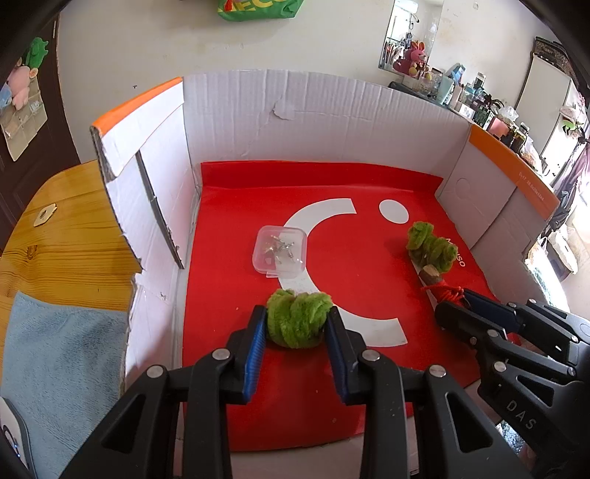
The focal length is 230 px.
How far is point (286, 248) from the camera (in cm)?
15.4
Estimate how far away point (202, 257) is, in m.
0.149
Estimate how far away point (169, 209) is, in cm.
12.0
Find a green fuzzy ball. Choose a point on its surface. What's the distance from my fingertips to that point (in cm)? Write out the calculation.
Where the fingertips would meet: pixel (295, 314), depth ≈ 13.1 cm
Green fuzzy ball: pixel (295, 320), depth ≈ 10.6 cm
Forward = object depth − fingertip depth = 10.6 − 13.1 = -2.5 cm
Right of the fingertips ≈ 0.0 cm
Down from the fingertips ≈ -0.4 cm
Total distance = √(forward² + right² + down²) = √((-2.5)² + 0.0² + (-0.4)²) = 2.5 cm
